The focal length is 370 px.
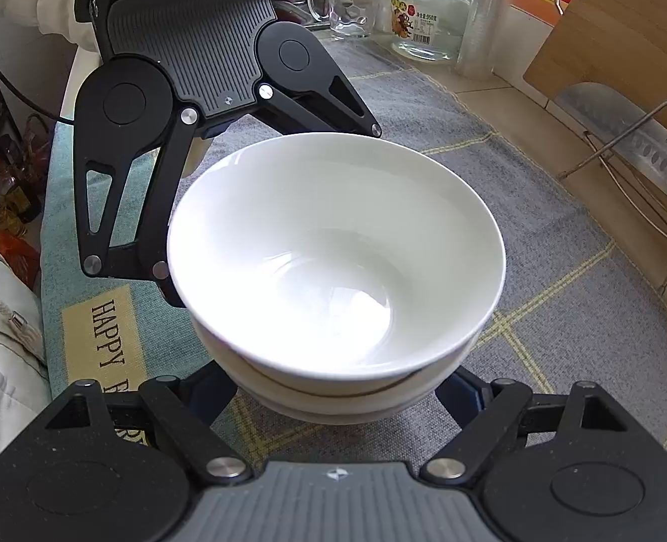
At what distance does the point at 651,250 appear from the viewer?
0.254 m

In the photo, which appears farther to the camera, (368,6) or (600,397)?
(368,6)

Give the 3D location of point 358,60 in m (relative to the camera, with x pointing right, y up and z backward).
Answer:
(0.029, 0.253, -0.399)

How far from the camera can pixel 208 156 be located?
27.8 cm

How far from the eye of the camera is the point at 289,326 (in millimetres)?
127

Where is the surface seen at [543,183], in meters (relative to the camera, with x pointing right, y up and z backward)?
(0.184, 0.078, -0.285)

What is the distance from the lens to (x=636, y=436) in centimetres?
5.0

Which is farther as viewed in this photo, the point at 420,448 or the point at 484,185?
the point at 484,185

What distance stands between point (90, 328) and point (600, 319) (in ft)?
1.092

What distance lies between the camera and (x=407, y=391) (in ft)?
0.294

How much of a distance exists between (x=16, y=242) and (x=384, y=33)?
143.4 centimetres

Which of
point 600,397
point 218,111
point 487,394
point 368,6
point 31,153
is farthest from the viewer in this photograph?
point 31,153

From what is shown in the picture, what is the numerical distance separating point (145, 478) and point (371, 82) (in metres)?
0.401

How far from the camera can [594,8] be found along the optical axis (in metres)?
0.217

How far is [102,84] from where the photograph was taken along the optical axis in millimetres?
106

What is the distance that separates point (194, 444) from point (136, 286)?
0.578 feet

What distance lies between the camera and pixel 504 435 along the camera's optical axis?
0.068 metres
